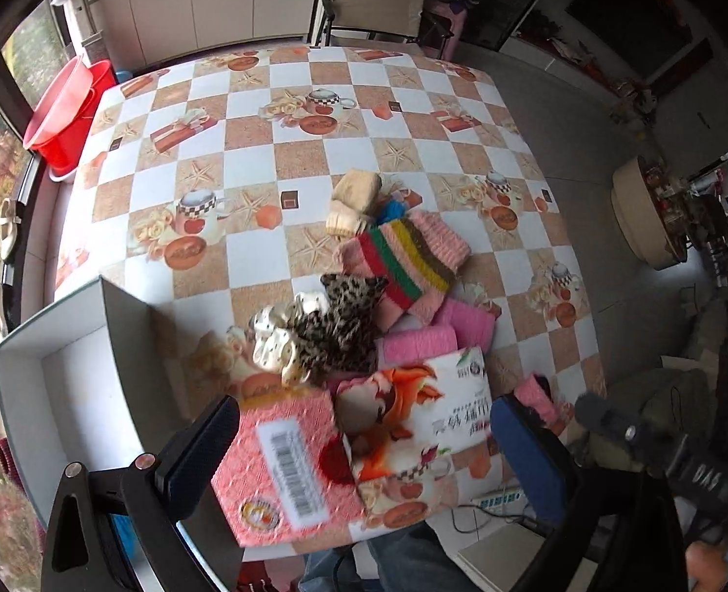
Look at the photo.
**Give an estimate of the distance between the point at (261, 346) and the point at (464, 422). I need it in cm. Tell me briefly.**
The point at (261, 346) and the point at (464, 422) are 19.4 centimetres apart.

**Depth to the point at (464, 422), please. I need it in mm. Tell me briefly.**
The estimated depth of the point at (464, 422) from the camera is 245 millimetres.

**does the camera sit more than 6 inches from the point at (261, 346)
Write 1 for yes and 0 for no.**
1

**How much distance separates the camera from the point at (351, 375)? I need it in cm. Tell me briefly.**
From where the picture was taken, the point at (351, 375) is about 28.5 centimetres away.

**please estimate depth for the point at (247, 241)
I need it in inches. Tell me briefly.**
The depth of the point at (247, 241) is 12.2 inches.

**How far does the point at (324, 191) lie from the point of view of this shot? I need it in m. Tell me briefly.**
Along the camera's viewing axis, the point at (324, 191) is 0.344 metres out.

